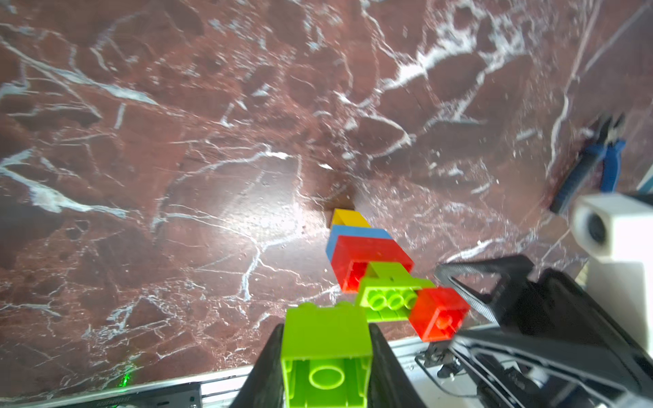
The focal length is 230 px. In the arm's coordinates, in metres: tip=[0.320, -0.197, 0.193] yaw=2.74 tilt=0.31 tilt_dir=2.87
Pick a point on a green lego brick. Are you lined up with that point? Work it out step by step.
Green lego brick: at (327, 342)
Where the gripper would land: (326, 332)
Offset right in the image ≈ -0.004 m
Offset up in the image ≈ 0.011 m (measured in the arm's xy plane; from this camera angle, the point appears below the landing spot)
Image right, in the arm's axes = (cos(yaw), sin(yaw)) = (cos(2.74), sin(2.74)) = (-0.920, 0.391)
Image up, in the arm's axes = (-sin(yaw), cos(yaw)) = (-0.391, -0.920)
Move = offset right × image right + offset up × image up = -0.004 × (-0.920, 0.391) + 0.011 × (-0.391, -0.920) = (-0.001, -0.012) m
Goal = tip + move = (0.320, -0.197) + (-0.001, -0.012) = (0.319, -0.209) m
Length of the move = √((-0.001)² + (-0.012)²) = 0.012 m
Lined up (within 0.02 m)? 0.012 < 0.02, so yes
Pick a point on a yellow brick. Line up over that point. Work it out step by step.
Yellow brick: at (345, 217)
Where the gripper would land: (326, 332)
Offset right in the image ≈ 0.071 m
Offset up in the image ≈ -0.037 m (measured in the arm's xy plane; from this camera angle, the point appears above the landing spot)
Image right, in the arm's axes = (cos(yaw), sin(yaw)) = (cos(2.74), sin(2.74)) = (-0.920, 0.391)
Image up, in the arm's axes = (-sin(yaw), cos(yaw)) = (-0.391, -0.920)
Move = offset right × image right + offset up × image up = 0.071 × (-0.920, 0.391) + (-0.037) × (-0.391, -0.920) = (-0.051, 0.062) m
Goal = tip + move = (0.320, -0.197) + (-0.051, 0.062) = (0.269, -0.135) m
Length of the move = √((-0.051)² + 0.062²) = 0.080 m
Lined up before the move (within 0.02 m)? 0.080 ≥ 0.02, so no
